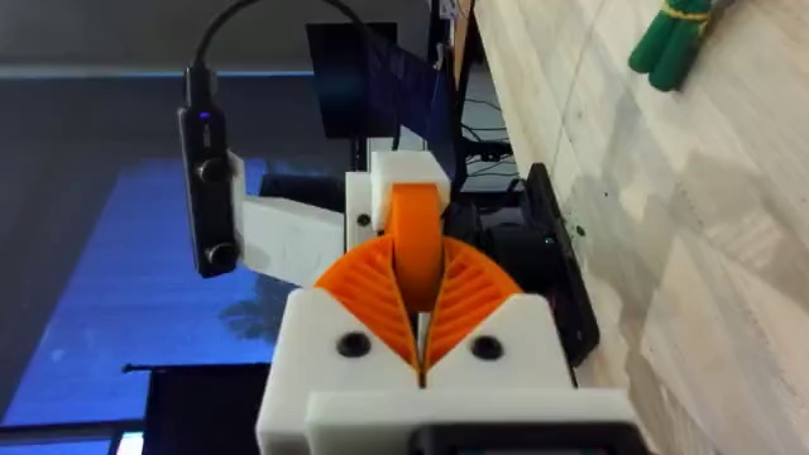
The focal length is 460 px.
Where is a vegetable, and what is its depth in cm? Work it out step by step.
Position in the image: (670, 44)
Endpoints: (650, 24), (697, 52)
Size in the image = sqrt((697 - 650)**2 + (52 - 24)**2) = 55 px
True size ~ 3.0 cm
Depth = focal length * true size / size in the image = 460 * 3.0 / 55 = 25.1 cm
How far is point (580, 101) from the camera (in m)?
0.397
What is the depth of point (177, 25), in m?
2.937
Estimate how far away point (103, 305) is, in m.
2.363
